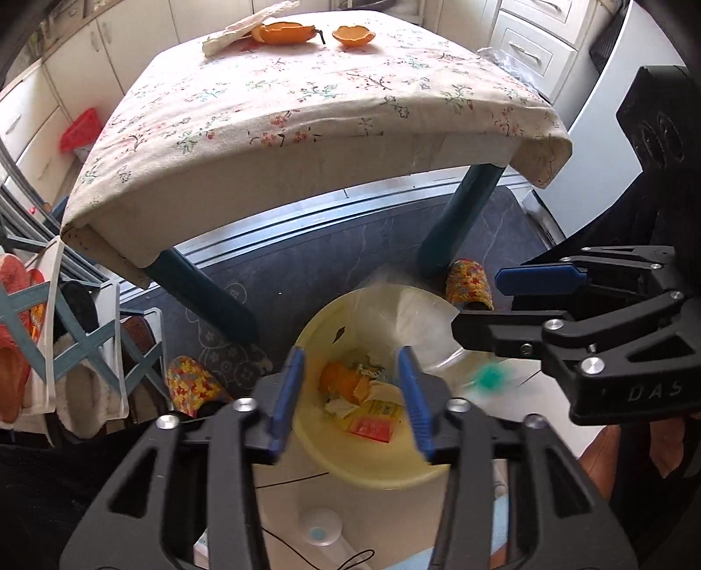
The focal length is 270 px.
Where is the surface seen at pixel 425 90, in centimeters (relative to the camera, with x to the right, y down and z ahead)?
(6.1, -15.5, 16.8)

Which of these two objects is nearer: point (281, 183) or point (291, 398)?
point (291, 398)

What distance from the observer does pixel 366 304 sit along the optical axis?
0.313 metres

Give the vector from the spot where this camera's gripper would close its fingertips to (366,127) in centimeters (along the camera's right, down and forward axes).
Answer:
(1.2, -14.1, 2.9)

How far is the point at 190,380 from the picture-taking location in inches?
16.10

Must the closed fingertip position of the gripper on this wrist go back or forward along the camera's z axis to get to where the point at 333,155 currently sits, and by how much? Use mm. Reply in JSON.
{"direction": "forward", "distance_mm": 58}

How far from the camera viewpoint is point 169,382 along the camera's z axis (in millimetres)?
416

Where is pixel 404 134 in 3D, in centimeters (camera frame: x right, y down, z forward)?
(4.1, -11.1, 17.4)

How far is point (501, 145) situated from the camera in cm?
24.4

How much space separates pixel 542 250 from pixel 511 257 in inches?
5.38

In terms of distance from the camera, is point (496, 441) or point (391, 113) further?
point (391, 113)

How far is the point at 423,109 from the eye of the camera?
6.48 inches

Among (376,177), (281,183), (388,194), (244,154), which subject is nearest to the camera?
(244,154)

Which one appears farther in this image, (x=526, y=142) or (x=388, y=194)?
(x=388, y=194)

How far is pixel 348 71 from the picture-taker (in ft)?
0.603

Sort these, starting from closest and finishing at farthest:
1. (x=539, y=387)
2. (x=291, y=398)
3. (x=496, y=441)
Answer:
1. (x=496, y=441)
2. (x=291, y=398)
3. (x=539, y=387)

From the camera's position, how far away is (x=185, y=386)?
403 millimetres

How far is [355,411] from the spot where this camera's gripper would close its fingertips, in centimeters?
34.8

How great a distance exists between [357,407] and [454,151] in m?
0.409

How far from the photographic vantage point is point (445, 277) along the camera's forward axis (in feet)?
1.890

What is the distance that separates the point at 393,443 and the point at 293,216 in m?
0.530

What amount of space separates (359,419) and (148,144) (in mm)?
458

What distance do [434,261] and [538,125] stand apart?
36.1cm

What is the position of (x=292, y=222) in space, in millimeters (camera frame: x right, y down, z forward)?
(-134, -148, 622)

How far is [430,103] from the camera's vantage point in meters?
0.164

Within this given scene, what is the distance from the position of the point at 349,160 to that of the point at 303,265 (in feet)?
1.294

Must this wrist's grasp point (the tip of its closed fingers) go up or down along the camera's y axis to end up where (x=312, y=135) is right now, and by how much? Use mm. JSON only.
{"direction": "up", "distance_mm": 130}
